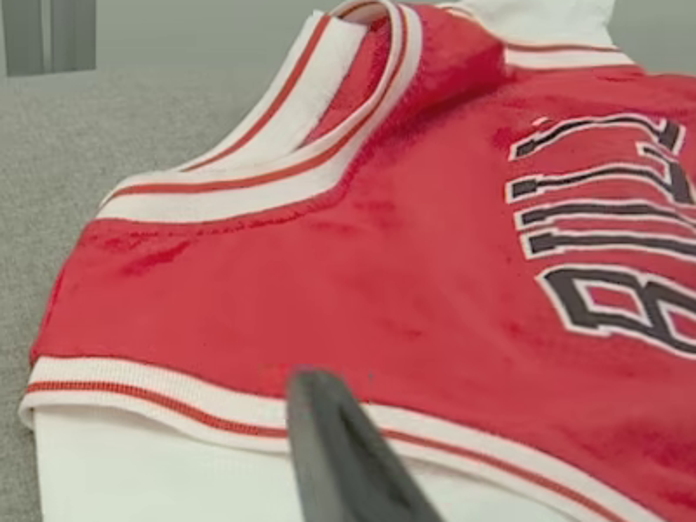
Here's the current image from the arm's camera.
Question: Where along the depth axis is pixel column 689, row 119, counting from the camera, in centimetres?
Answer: 35.7 centimetres.

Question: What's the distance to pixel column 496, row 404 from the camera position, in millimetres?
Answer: 228 millimetres.

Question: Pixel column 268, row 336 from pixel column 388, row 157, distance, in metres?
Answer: 0.117 metres.

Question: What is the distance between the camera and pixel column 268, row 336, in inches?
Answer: 9.4 inches.

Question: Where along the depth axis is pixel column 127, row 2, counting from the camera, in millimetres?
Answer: 717 millimetres.

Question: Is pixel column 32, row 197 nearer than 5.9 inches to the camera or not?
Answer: No.

